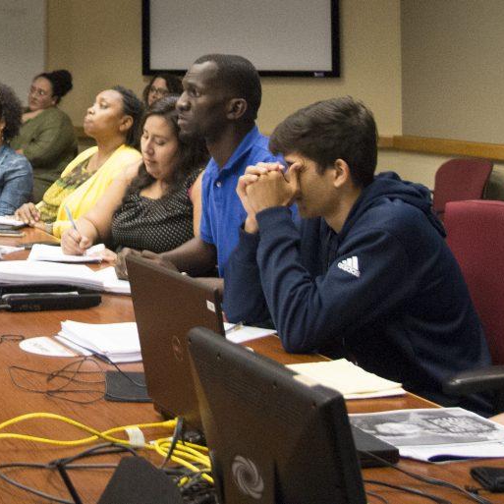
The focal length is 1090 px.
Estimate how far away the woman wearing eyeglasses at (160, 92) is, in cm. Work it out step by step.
Edge pixels: (143, 94), (181, 79)
True size: about 23.4 cm
Size in pixels = sqrt((181 - 143)^2 + (94 - 79)^2) = 41 px
Distance from the camera = focal length * true size / size in pixels = 1090 * 23.4 / 41 = 622.1 cm
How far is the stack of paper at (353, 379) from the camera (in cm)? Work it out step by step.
Edge pixels: (286, 365), (405, 392)
True size: about 21.2 cm
Size in pixels = sqrt((405 - 286)^2 + (392 - 365)^2) = 122 px
Distance from the camera = focal length * true size / size in pixels = 1090 * 21.2 / 122 = 189.4 cm
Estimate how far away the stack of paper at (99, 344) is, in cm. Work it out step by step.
Edge pixels: (58, 339), (139, 341)
True size: about 16.4 cm
Size in pixels = sqrt((139 - 58)^2 + (341 - 339)^2) = 81 px
Distance from the camera = focal length * true size / size in pixels = 1090 * 16.4 / 81 = 220.7 cm
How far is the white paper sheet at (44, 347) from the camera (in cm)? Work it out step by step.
Edge pixels: (18, 345), (75, 352)
True size: about 11.6 cm
Size in pixels = sqrt((75 - 18)^2 + (352 - 345)^2) = 57 px
Distance from the camera = focal length * true size / size in pixels = 1090 * 11.6 / 57 = 221.8 cm
